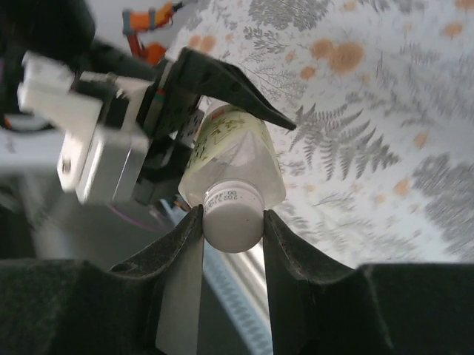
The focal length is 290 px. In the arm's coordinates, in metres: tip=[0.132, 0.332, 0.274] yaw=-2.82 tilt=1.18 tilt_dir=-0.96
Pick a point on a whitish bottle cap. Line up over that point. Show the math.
Whitish bottle cap: at (232, 220)
Where the gripper would land: (235, 213)
Error right in the image ≈ 0.008 m
Error up in the image ≈ -0.004 m
Image right, in the arm's axes = (cos(yaw), sin(yaw)) = (cos(-2.82), sin(-2.82)) = (-0.949, -0.316)
Image up, in the arm's axes = (-sin(yaw), cos(yaw)) = (0.316, -0.949)
Move = error right × image right + error up × image up = 0.008 × (-0.949, -0.316) + (-0.004) × (0.316, -0.949) = (-0.009, 0.001) m
New position = tip + move = (0.132, 0.332) + (-0.009, 0.001) = (0.123, 0.333) m
Length of the move = √((-0.009)² + 0.001²) = 0.009 m
Lined up already (within 0.02 m)? 0.009 < 0.02, so yes
